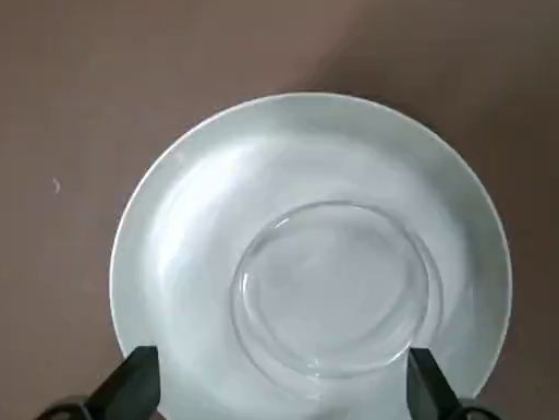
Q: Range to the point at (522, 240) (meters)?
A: It's 0.201 meters away.
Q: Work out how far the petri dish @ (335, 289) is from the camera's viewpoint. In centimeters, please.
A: Depth: 20.5 centimeters.
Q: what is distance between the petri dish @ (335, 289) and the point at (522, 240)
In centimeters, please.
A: It's about 9.6 centimeters.
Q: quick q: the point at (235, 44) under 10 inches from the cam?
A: yep
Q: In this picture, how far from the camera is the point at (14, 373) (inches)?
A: 9.0 inches from the camera.
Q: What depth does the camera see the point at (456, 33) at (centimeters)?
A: It's roughly 18.9 centimeters from the lens.
